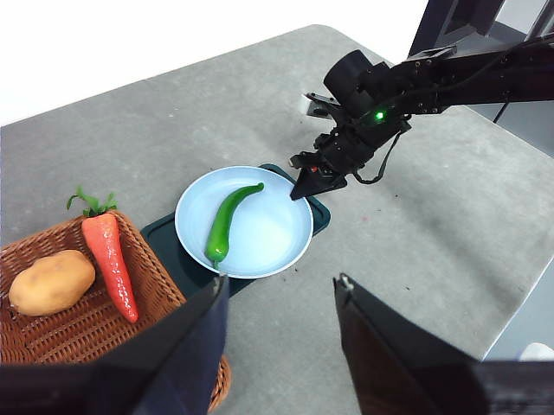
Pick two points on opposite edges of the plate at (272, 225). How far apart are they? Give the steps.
Physical span ≈ 20.6 cm
Edges: (175, 222), (312, 222)
Span in pixels = 312 - 175 = 137 px
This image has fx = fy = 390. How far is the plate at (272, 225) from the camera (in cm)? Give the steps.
Depth = focal length · physical span / span in pixels = 390 · 20.6 / 137 = 58.6 cm
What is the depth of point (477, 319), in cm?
56.2
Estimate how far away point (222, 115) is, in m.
0.785
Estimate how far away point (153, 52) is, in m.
0.802
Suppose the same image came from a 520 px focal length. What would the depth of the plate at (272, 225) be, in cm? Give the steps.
Depth = focal length · physical span / span in pixels = 520 · 20.6 / 137 = 78.2 cm
